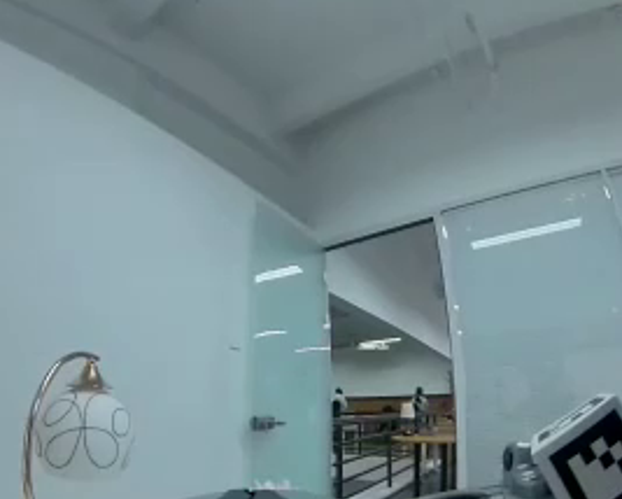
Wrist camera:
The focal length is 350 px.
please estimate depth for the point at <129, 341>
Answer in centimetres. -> Around 124.0cm.
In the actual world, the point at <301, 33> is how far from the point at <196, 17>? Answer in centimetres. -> Around 72.9cm.
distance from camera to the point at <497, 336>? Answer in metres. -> Around 1.989m.
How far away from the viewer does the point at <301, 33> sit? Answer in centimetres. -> Around 243.1cm.
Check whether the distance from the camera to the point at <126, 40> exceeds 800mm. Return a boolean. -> True
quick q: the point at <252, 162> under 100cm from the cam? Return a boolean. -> False
